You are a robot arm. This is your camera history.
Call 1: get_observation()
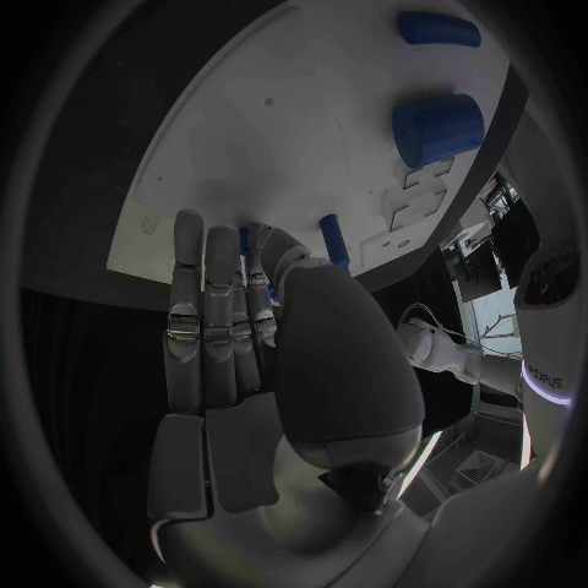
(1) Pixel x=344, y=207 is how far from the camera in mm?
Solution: Roughly 127 mm.
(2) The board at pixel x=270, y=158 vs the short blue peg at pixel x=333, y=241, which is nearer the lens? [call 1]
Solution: The board is in front.
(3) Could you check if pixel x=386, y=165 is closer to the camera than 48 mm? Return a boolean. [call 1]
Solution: False
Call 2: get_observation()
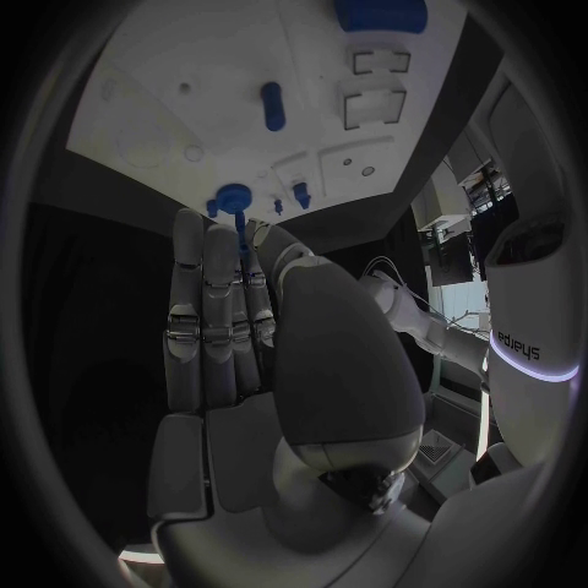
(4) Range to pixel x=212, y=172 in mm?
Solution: About 183 mm.
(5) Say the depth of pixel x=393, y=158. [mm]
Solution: Around 204 mm.
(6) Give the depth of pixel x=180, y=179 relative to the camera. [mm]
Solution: Looks like 176 mm.
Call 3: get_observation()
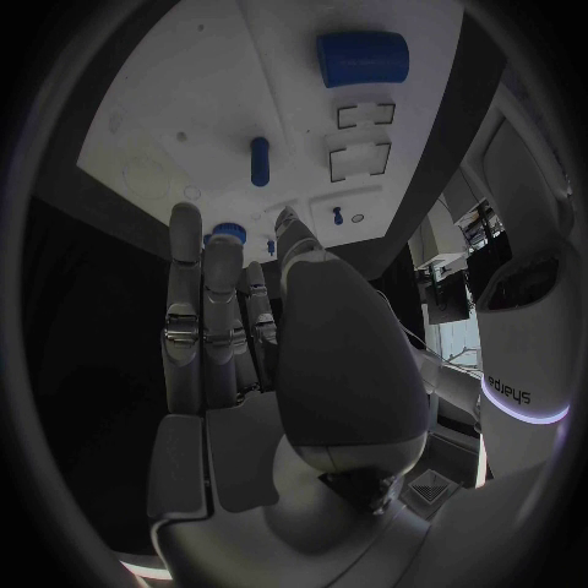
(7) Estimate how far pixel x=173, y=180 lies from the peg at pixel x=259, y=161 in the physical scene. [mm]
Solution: Somewhere around 115 mm.
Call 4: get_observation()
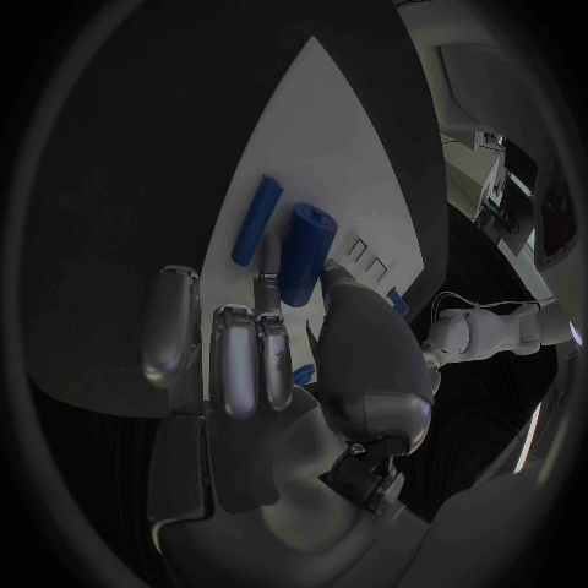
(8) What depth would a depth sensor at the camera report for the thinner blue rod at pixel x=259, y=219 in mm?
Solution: Its depth is about 95 mm.
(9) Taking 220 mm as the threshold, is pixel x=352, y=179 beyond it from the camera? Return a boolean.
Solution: False
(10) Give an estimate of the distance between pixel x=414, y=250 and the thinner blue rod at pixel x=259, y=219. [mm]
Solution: It comes to 272 mm.
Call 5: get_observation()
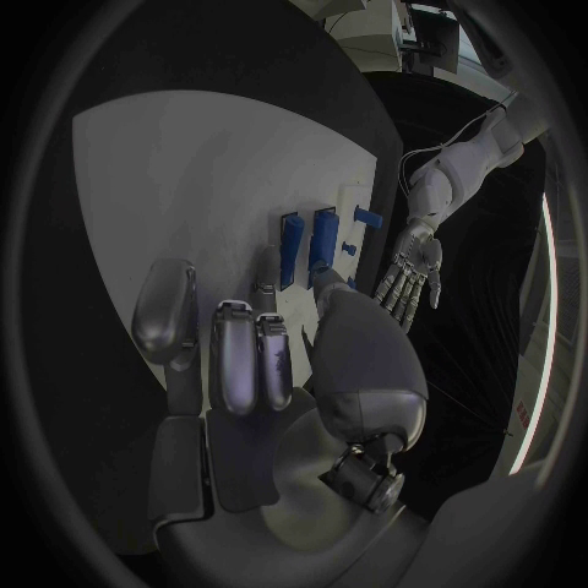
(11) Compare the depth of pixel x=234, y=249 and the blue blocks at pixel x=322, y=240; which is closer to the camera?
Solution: Pixel x=234, y=249 is the nearer one.
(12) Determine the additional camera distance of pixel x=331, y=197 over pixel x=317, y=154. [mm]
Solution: Looks like 44 mm.
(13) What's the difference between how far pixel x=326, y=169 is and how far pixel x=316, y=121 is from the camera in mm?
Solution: Pixel x=326, y=169 is 36 mm farther back.
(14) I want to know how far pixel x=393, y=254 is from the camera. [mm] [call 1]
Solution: 286 mm.
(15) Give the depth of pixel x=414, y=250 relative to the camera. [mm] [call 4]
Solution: Around 233 mm.
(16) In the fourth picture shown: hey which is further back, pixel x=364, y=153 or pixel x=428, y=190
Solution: The more distant is pixel x=428, y=190.
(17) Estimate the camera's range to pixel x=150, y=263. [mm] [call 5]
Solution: 78 mm, roughly.
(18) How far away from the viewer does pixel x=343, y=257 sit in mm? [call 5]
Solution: Around 293 mm.
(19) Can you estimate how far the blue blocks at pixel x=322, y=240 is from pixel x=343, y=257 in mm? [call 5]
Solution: approx 134 mm
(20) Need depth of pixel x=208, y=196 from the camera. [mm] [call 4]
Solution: 88 mm, roughly.
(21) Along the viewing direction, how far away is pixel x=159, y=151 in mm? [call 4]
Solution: It's 61 mm away.
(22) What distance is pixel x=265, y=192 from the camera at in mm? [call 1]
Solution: It's roughly 96 mm from the lens.
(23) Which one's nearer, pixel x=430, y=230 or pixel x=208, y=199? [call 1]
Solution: Pixel x=208, y=199 is closer.
